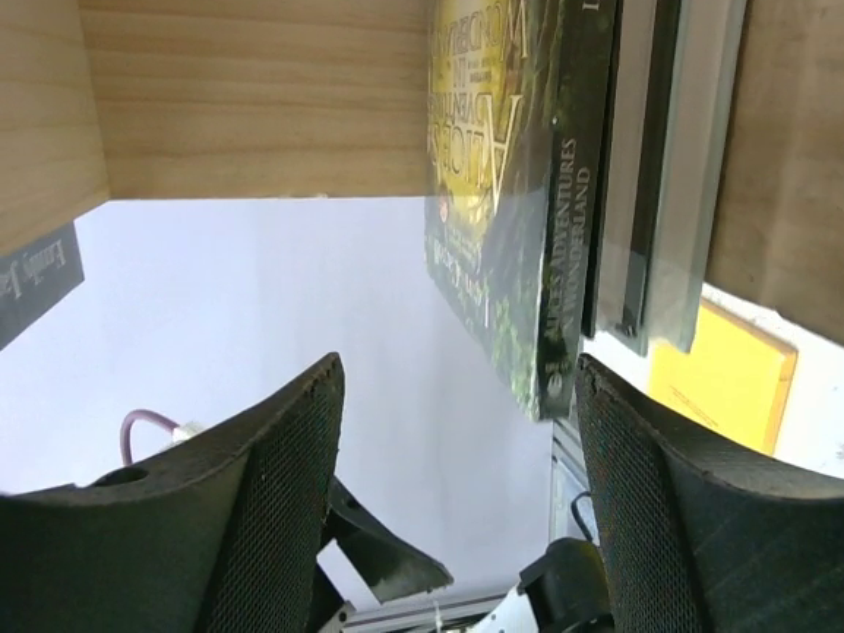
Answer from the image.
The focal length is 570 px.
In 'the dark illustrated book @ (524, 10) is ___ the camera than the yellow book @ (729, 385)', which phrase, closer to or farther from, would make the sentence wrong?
Farther from.

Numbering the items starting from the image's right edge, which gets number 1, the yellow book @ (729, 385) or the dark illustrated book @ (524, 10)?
The yellow book.

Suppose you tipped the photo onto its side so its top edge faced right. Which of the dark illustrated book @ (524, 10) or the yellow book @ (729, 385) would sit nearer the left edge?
The yellow book.

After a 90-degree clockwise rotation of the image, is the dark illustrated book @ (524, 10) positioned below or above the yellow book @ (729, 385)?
Above.

